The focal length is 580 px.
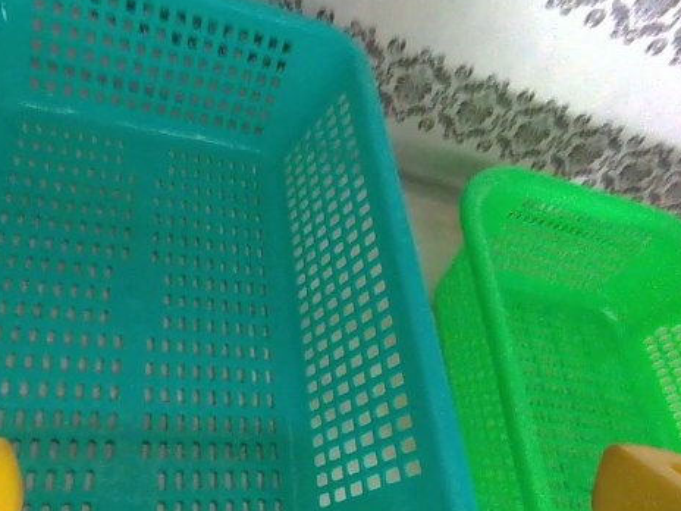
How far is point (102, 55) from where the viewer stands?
0.370 metres

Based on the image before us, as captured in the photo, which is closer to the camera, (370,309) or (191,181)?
(370,309)

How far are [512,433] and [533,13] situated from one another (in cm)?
29.5

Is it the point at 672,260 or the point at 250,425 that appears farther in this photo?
the point at 672,260

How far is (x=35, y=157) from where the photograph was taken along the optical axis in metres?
0.359

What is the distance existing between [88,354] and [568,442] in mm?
333

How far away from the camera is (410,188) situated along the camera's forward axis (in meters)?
0.529

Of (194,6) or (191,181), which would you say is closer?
(194,6)

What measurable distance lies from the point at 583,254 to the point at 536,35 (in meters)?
0.178

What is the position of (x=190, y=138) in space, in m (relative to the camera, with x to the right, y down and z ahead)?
(-0.111, -0.086, 0.421)

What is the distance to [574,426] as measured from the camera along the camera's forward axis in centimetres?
43.5

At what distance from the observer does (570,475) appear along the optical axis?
407mm

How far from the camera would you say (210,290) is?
35.8 centimetres

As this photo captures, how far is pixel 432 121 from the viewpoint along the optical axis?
502 mm

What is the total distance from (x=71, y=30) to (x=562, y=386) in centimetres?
43.0

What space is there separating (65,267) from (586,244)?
0.389m

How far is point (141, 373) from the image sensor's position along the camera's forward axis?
0.311 metres

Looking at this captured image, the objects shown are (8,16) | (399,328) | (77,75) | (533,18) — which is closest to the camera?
(399,328)

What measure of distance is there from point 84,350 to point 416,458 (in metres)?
0.183

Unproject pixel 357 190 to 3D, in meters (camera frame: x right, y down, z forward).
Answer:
(0.010, -0.039, 0.350)

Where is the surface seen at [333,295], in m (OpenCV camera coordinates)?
(-0.004, 0.024, 0.345)

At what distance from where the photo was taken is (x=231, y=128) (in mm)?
428

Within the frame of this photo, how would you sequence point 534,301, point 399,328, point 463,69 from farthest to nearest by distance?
point 534,301 > point 463,69 > point 399,328
